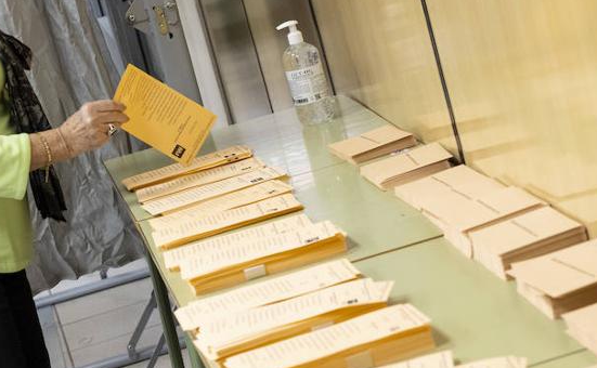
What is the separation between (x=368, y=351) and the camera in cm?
179

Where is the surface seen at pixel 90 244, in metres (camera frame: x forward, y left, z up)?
(4.14, 0.65, -0.19)

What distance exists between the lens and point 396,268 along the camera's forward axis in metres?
2.16

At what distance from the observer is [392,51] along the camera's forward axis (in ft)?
9.65

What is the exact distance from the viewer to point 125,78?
291 centimetres

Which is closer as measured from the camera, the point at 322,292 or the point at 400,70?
the point at 322,292

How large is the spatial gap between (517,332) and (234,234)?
86 centimetres

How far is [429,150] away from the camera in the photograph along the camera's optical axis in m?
2.72

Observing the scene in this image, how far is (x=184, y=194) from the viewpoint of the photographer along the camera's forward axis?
2952 mm

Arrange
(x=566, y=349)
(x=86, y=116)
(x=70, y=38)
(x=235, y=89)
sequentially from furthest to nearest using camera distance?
(x=235, y=89)
(x=70, y=38)
(x=86, y=116)
(x=566, y=349)

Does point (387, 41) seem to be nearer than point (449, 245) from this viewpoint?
No

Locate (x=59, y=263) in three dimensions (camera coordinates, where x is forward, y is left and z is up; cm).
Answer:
(414, 75, -25)

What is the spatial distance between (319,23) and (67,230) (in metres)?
1.06

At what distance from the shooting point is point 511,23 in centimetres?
208

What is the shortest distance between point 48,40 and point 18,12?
125 mm

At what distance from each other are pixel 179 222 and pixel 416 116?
59cm

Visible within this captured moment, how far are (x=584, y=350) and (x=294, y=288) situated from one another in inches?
22.3

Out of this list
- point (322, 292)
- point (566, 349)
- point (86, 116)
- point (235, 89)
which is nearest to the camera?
point (566, 349)

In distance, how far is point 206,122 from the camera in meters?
3.06

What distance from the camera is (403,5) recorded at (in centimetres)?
273

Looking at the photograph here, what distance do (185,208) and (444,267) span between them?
0.86 metres

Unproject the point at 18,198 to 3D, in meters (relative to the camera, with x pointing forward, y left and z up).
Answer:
(2.62, 0.55, -0.03)

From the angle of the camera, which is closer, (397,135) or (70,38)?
(397,135)
